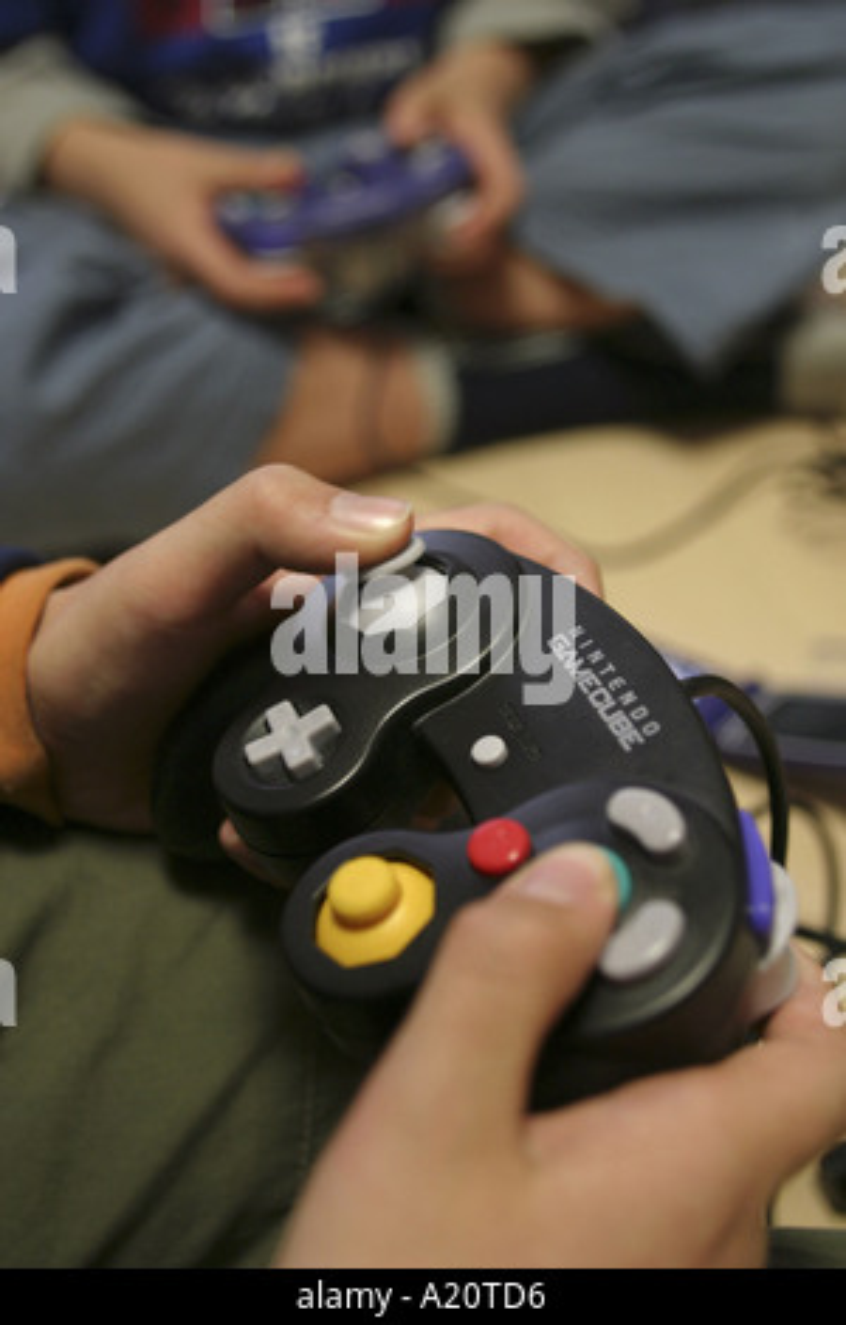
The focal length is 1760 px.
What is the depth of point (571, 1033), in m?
0.432
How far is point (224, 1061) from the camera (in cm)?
51.2
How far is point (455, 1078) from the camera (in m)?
0.413
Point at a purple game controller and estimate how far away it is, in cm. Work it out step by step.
Location: (356, 218)
Endpoints: (243, 249), (469, 184)
Size in pixels = sqrt((469 - 243)**2 + (249 - 184)**2) = 235 px
Real size ~ 10.8 cm
Depth = focal length * real size / size in pixels = 1760 * 10.8 / 235 = 80.9 cm
